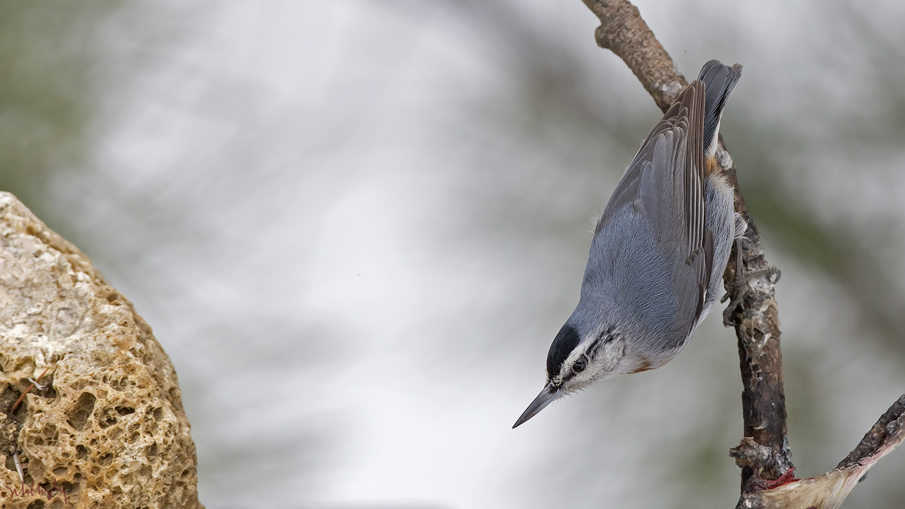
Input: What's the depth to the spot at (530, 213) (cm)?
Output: 26.5 centimetres
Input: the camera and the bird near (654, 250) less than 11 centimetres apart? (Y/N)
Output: N
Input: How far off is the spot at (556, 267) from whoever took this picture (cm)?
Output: 26.9 centimetres
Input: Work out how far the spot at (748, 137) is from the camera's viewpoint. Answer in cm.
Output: 26.3 centimetres
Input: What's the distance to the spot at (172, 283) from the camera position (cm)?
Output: 23.9 centimetres
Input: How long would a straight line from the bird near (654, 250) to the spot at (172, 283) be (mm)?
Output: 134 millimetres
